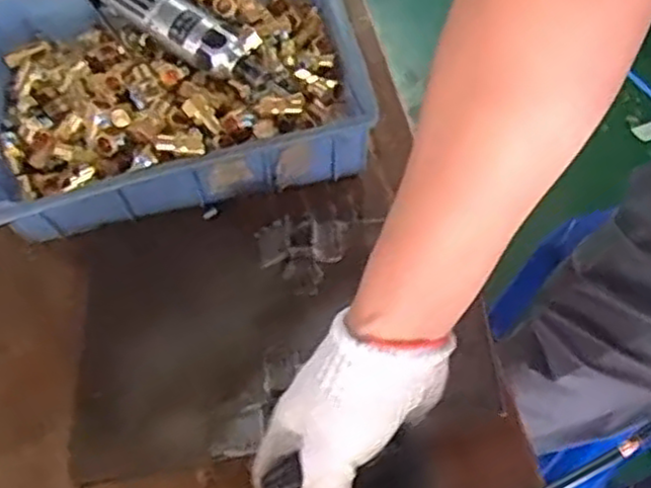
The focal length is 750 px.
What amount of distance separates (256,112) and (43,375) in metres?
0.246

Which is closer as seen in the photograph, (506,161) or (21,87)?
(506,161)

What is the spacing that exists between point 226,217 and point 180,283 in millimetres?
67

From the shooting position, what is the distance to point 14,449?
54.7cm

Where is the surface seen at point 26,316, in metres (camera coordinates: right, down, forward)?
(-0.223, 0.054, 0.601)

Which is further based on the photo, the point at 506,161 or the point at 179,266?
the point at 179,266

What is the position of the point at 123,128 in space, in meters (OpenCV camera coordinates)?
(-0.148, -0.087, 0.577)

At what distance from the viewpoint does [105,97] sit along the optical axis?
595 mm

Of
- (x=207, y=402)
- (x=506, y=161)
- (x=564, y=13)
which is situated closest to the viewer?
(x=564, y=13)

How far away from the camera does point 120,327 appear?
0.583m

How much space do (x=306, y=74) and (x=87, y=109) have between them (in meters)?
0.165

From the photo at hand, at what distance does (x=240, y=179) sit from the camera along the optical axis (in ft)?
1.992

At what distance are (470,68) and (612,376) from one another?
38.9 cm

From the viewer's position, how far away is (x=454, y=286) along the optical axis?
41.0 cm

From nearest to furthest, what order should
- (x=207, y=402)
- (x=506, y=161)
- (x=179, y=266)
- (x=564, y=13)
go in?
(x=564, y=13)
(x=506, y=161)
(x=207, y=402)
(x=179, y=266)

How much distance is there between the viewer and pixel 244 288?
58.7 cm

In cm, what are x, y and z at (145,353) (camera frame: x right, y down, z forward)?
(-12.9, 7.9, 56.8)

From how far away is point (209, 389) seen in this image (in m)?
0.547

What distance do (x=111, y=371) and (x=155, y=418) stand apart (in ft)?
0.168

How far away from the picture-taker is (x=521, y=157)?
37.9 centimetres

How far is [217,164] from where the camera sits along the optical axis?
56.8 cm

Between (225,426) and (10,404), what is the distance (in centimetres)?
15.5

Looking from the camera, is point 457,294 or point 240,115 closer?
point 457,294
